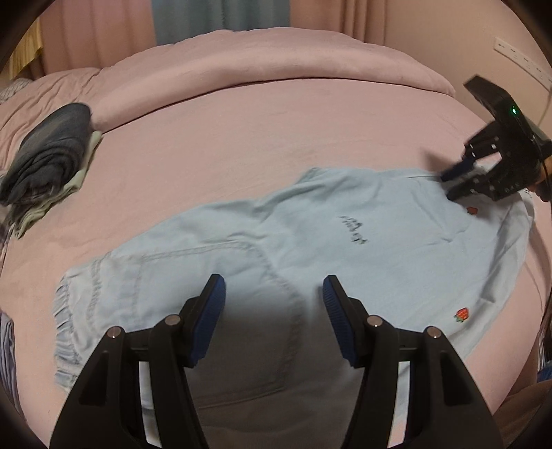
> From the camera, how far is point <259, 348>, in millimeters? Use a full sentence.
The estimated depth of point <259, 348> from the camera is 104 mm.
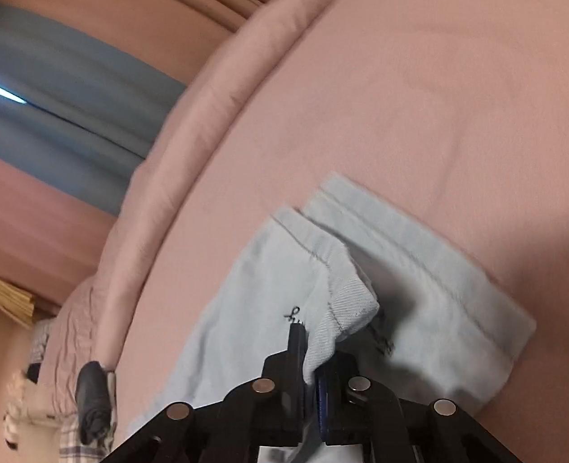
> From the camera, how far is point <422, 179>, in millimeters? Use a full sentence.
The estimated depth of point <422, 179> from the camera is 130 mm.
